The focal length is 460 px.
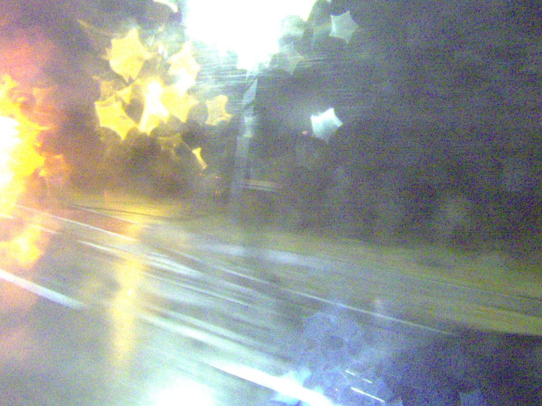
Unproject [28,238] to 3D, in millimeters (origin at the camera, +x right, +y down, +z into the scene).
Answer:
(-5437, 786, 11275)

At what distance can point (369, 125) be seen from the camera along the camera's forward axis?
758 inches

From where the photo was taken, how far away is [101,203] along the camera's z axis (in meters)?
26.9

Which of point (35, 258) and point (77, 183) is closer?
point (35, 258)

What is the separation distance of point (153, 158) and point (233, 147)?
34.6ft

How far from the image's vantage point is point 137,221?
20.0m

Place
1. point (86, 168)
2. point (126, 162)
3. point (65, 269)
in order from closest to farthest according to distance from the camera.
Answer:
point (65, 269) → point (86, 168) → point (126, 162)

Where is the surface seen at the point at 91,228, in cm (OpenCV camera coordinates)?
(-548, 77, 1511)

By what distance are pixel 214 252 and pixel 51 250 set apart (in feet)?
11.8

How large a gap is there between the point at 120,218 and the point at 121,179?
26.4m

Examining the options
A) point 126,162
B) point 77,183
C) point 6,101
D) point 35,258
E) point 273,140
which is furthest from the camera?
point 6,101

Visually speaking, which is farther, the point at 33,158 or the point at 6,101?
the point at 6,101

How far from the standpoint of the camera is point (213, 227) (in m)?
20.8

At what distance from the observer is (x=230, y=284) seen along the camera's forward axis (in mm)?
9011

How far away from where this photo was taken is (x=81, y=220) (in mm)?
17189

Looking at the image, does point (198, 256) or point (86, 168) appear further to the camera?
point (86, 168)

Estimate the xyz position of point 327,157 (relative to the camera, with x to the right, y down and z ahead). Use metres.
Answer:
(2.98, -2.30, 24.15)

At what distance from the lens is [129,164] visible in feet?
155

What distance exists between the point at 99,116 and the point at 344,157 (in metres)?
36.0

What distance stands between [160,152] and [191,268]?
1683 inches

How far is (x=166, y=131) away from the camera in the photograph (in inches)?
2135

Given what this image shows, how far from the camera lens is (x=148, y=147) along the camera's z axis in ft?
168

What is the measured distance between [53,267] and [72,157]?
130 feet
